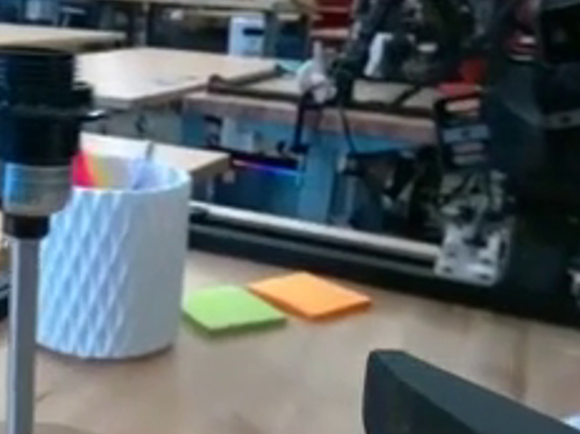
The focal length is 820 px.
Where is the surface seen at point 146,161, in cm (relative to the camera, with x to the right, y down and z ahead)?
(-10.6, -4.1, 59.5)

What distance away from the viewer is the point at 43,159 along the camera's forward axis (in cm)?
28.3

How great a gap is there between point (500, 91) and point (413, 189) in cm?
205.1

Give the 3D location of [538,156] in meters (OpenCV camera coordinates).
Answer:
(0.152, -0.037, 0.560)

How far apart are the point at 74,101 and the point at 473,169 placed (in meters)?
0.400

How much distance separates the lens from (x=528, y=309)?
2.470ft

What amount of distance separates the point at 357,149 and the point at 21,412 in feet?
7.120

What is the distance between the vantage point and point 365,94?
249.4cm

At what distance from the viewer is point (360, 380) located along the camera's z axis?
0.585 metres

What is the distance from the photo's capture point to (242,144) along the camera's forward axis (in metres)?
2.831

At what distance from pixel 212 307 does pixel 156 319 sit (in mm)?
112

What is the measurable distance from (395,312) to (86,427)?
0.334 m

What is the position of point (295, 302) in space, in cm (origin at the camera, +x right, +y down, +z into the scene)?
(0.2, 7.2, 70.2)

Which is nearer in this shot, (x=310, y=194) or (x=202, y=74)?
(x=310, y=194)

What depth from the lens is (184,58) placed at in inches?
128.50

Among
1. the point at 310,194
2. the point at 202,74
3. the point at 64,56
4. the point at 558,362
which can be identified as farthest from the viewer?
the point at 202,74

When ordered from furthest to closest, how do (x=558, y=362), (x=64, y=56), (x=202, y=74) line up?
(x=202, y=74)
(x=558, y=362)
(x=64, y=56)

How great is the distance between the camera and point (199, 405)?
511mm

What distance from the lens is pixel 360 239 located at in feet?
2.905

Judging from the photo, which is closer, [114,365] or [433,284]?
[114,365]

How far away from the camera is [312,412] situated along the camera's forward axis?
529mm

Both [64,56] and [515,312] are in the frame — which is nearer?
[64,56]

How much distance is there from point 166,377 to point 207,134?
2.405m
